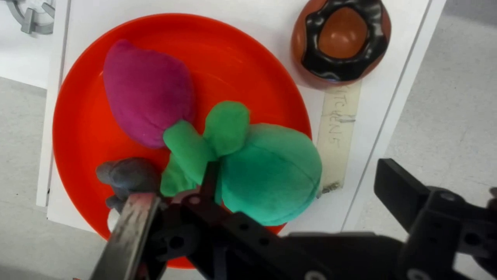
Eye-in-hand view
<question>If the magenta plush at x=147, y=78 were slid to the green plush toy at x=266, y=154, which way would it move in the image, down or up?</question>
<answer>Down.</answer>
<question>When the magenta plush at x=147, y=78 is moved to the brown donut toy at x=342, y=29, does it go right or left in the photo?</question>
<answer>Right.</answer>
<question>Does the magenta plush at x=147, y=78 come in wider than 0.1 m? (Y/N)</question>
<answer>N.</answer>
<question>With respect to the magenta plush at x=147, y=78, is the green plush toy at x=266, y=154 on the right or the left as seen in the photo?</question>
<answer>Right.</answer>
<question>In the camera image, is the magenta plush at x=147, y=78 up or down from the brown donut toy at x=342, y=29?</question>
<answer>Down.</answer>
